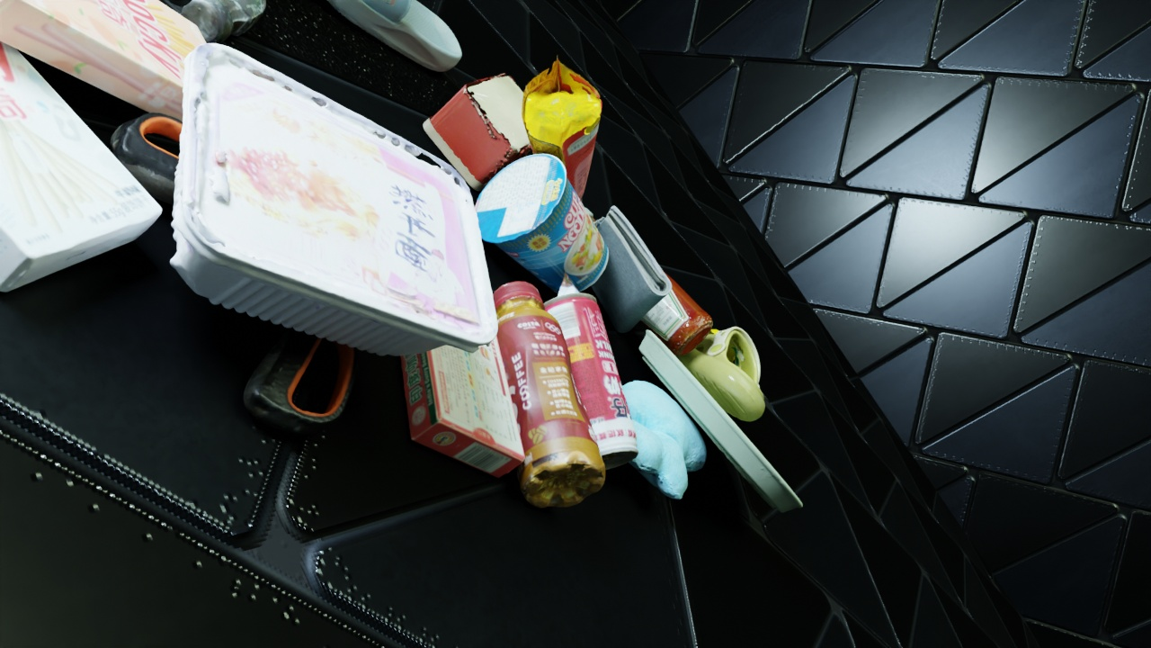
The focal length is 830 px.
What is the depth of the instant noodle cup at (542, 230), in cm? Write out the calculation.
Edges: (513, 161), (583, 290)
Physical span across the line of sight ≈ 13.6 cm
Apparent span = sqrt((583 - 513)^2 + (290 - 161)^2) = 147 px
Distance = focal length * physical span / apparent span = 830 * 13.6 / 147 = 76.8 cm
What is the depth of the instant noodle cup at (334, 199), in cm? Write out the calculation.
Edges: (175, 176), (490, 281)
Physical span across the line of sight ≈ 17.2 cm
Apparent span = sqrt((490 - 175)^2 + (281 - 176)^2) = 332 px
Distance = focal length * physical span / apparent span = 830 * 17.2 / 332 = 43.0 cm
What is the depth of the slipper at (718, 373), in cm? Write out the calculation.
Edges: (703, 339), (765, 409)
Physical span across the line of sight ≈ 10.4 cm
Apparent span = sqrt((765 - 703)^2 + (409 - 339)^2) = 94 px
Distance = focal length * physical span / apparent span = 830 * 10.4 / 94 = 91.8 cm
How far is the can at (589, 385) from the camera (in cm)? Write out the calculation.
Edges: (564, 287), (627, 462)
Physical span across the line of sight ≈ 14.6 cm
Apparent span = sqrt((627 - 564)^2 + (462 - 287)^2) = 186 px
Distance = focal length * physical span / apparent span = 830 * 14.6 / 186 = 65.2 cm
